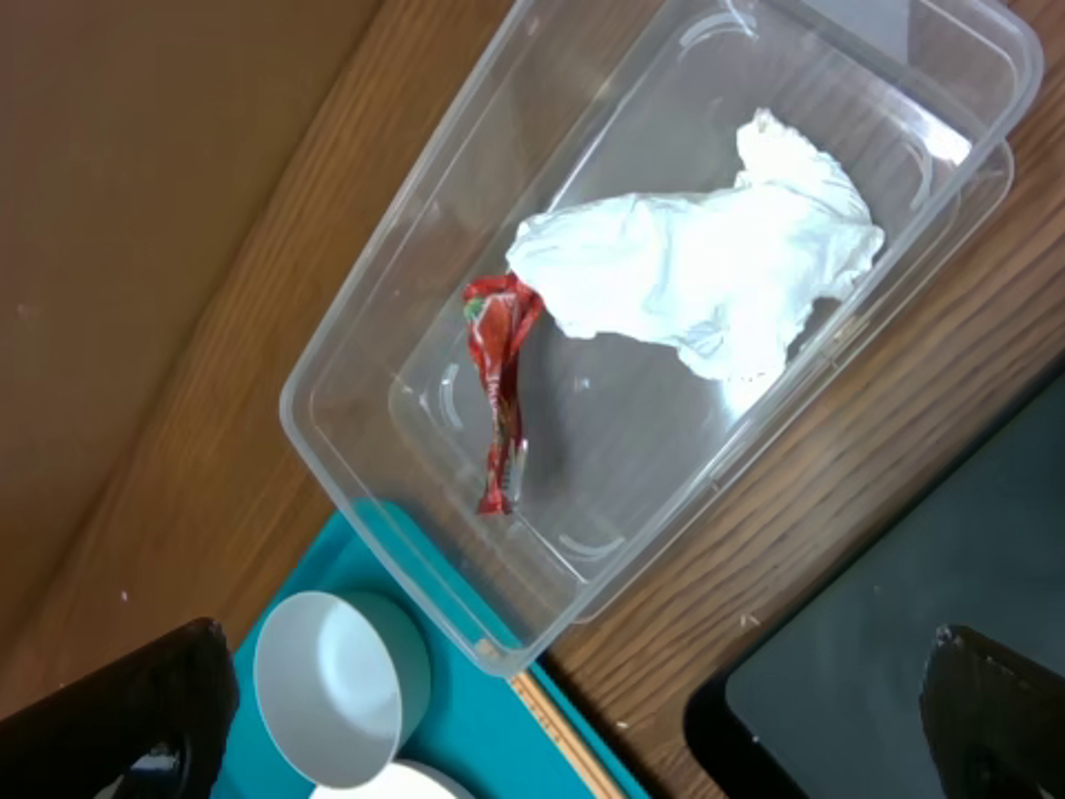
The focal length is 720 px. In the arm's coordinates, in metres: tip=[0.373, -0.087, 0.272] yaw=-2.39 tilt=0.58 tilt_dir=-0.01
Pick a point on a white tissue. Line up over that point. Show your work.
White tissue: at (693, 274)
Spot straight below the gripper: (826, 446)
Offset right in the picture ≈ -0.057 m
Offset up in the picture ≈ 0.082 m
Picture right, in the arm's axes = (cos(yaw), sin(yaw)) = (cos(-2.39), sin(-2.39)) = (-0.731, -0.683)
Picture up, in the arm's axes = (-sin(yaw), cos(yaw)) = (0.683, -0.731)
Move = offset right * picture right + offset up * picture up = -0.057 * (-0.731, -0.683) + 0.082 * (0.683, -0.731) = (0.098, -0.021) m
Target = tip + move = (0.373, -0.087) + (0.098, -0.021) = (0.471, -0.108) m
Distance to move = sqrt(0.098^2 + (-0.021)^2) = 0.100 m
Already lined up (within 0.02 m)? 0.100 >= 0.02, so no
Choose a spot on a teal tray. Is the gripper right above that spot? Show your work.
Teal tray: at (480, 740)
Spot straight below the gripper: (826, 446)
Offset right in the picture ≈ -0.199 m
Offset up in the picture ≈ -0.194 m
Picture right, in the arm's axes = (cos(yaw), sin(yaw)) = (cos(-2.39), sin(-2.39)) = (-0.731, -0.683)
Picture up, in the arm's axes = (-sin(yaw), cos(yaw)) = (0.683, -0.731)
Move = offset right * picture right + offset up * picture up = -0.199 * (-0.731, -0.683) + (-0.194) * (0.683, -0.731) = (0.013, 0.278) m
Target = tip + move = (0.373, -0.087) + (0.013, 0.278) = (0.386, 0.191) m
Distance to move = sqrt(0.013^2 + 0.278^2) = 0.278 m
Lined up (within 0.02 m)? 0.278 >= 0.02, so no
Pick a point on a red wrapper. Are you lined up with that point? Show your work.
Red wrapper: at (500, 300)
Spot straight below the gripper: (826, 446)
Offset right in the picture ≈ -0.169 m
Offset up in the picture ≈ 0.074 m
Picture right, in the arm's axes = (cos(yaw), sin(yaw)) = (cos(-2.39), sin(-2.39)) = (-0.731, -0.683)
Picture up, in the arm's axes = (-sin(yaw), cos(yaw)) = (0.683, -0.731)
Move = offset right * picture right + offset up * picture up = -0.169 * (-0.731, -0.683) + 0.074 * (0.683, -0.731) = (0.174, 0.061) m
Target = tip + move = (0.373, -0.087) + (0.174, 0.061) = (0.547, -0.026) m
Distance to move = sqrt(0.174^2 + 0.061^2) = 0.184 m
Lined up (within 0.02 m)? 0.184 >= 0.02, so no
